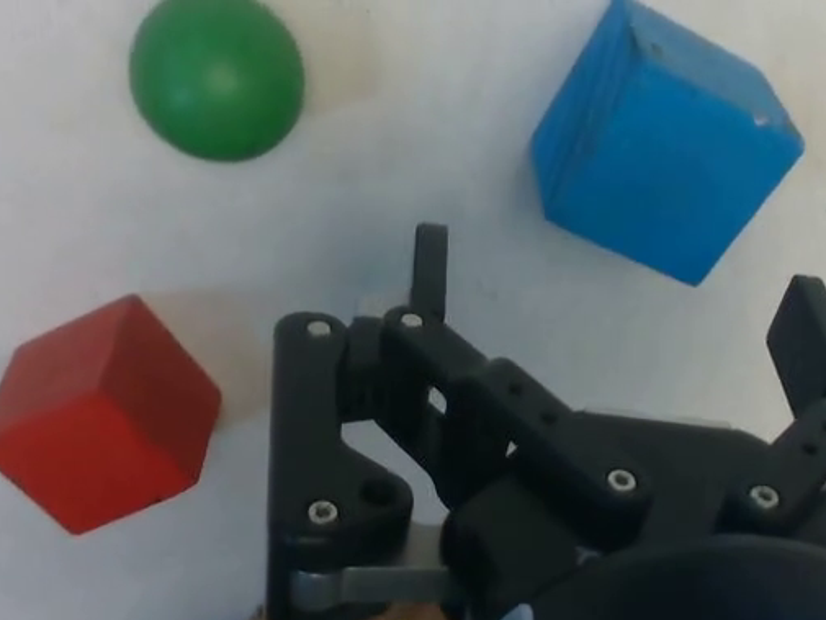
Of the red cube at (97, 424) and the green ball, the one farther from the camera is the red cube.
For the red cube at (97, 424), the width is 6.8 cm.
The depth of the blue cube at (664, 139) is 24.6 cm.
From the green ball at (215, 64) to the red cube at (97, 424) it is 11.8 cm.
